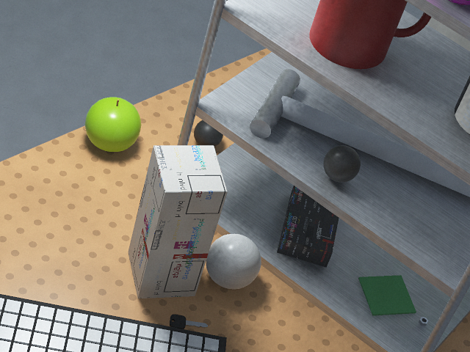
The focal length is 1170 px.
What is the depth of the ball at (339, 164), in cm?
136.5
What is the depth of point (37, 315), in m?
1.310
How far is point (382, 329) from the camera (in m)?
1.409
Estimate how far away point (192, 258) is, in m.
1.343
